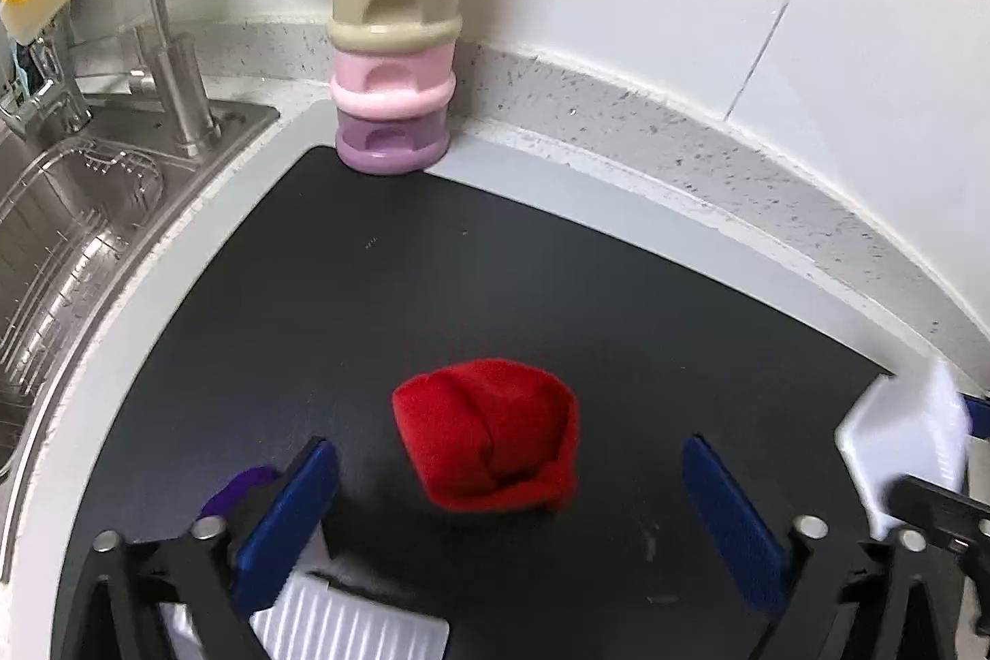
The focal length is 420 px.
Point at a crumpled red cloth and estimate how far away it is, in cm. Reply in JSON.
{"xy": [490, 441], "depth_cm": 11.4}
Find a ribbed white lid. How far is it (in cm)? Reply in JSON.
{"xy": [350, 652], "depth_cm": 10.9}
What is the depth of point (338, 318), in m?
0.185
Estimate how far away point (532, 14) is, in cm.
21.2
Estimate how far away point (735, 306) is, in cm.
23.0
